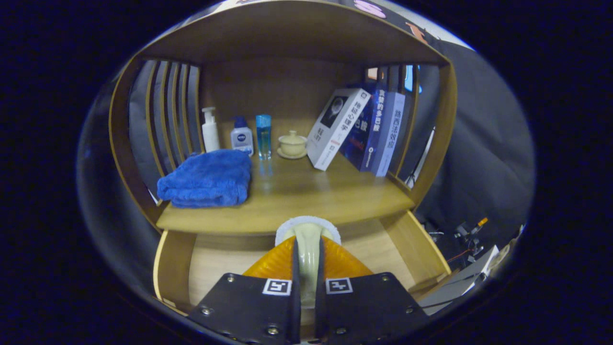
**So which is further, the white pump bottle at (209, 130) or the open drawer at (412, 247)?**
the white pump bottle

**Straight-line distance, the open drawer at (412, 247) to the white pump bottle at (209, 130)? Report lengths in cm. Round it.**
59 cm

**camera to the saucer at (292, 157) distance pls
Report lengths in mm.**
422 mm

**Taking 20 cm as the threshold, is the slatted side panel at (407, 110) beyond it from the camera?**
yes

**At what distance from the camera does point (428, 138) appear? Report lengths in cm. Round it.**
71 cm

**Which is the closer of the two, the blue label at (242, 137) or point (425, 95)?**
the blue label at (242, 137)

